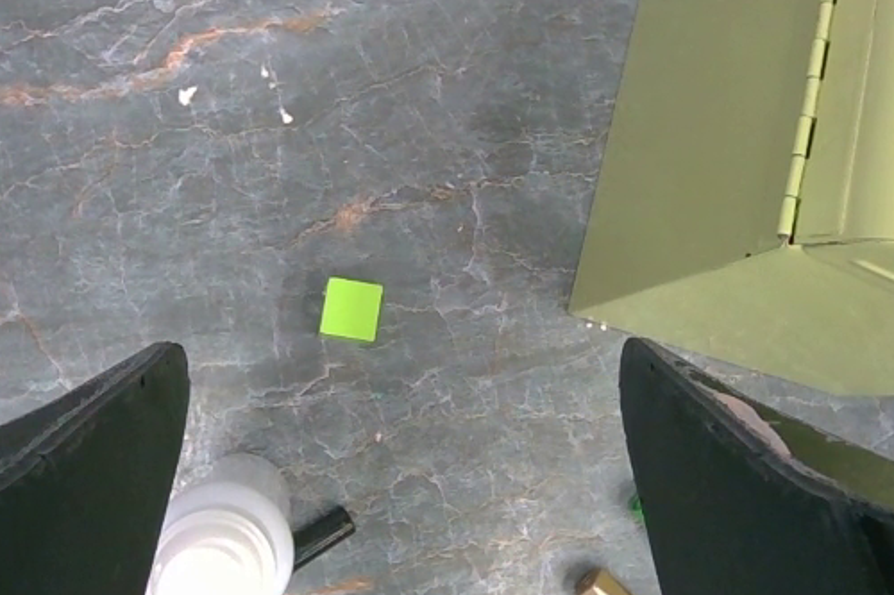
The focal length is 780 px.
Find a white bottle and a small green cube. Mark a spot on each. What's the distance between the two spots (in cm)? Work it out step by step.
White bottle: at (222, 569), depth ~ 19.6 cm
Small green cube: at (353, 297), depth ~ 33.8 cm
Difference in the image plane ~ 6.7 cm
Depth difference = 33.8 - 19.6 = 14.2 cm
Straight-line distance = sqrt(difference in the image plane**2 + depth difference**2) = sqrt(6.7**2 + 14.2**2) = 15.7 cm
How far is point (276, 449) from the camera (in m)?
0.35
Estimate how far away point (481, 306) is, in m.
0.37
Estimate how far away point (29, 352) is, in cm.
33.7
